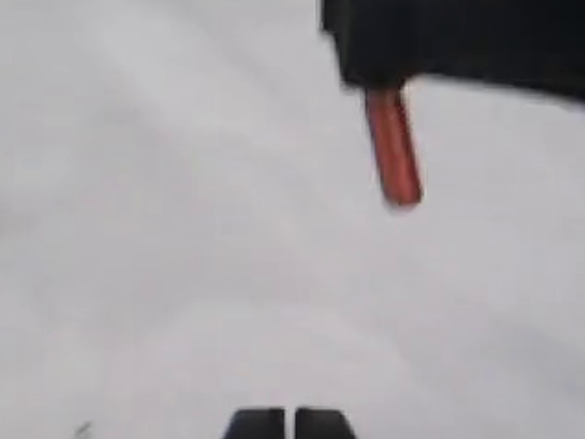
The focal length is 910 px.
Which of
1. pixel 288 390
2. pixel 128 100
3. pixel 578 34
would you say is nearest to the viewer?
pixel 578 34

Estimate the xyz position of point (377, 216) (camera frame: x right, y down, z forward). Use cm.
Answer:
(5.4, -0.2, 58.2)

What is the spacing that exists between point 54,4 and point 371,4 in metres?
0.479

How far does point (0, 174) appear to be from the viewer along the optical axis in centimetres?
45.3

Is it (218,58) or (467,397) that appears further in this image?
(218,58)

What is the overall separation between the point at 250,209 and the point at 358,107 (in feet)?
0.585

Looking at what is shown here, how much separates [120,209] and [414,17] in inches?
13.68

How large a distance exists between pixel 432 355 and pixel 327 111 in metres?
0.210

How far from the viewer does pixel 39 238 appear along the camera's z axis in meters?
0.433

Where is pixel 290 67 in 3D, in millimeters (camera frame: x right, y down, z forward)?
(-1, -111, 662)

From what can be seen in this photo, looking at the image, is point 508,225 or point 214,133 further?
point 508,225

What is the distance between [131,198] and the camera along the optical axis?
48.7 cm

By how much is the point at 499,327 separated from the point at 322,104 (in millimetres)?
203

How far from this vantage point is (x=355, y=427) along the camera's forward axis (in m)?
0.440

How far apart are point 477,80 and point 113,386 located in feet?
0.899

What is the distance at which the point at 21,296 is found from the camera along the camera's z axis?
0.401 meters

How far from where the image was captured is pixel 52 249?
0.432 m

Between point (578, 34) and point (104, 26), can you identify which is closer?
point (578, 34)

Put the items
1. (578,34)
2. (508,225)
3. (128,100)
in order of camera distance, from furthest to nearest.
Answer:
(508,225) > (128,100) > (578,34)

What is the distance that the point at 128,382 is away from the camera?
393mm

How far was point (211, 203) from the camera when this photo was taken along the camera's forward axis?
1.699 feet

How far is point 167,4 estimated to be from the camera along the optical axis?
2.096ft

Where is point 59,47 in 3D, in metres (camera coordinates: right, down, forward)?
(-0.142, -0.105, 0.557)
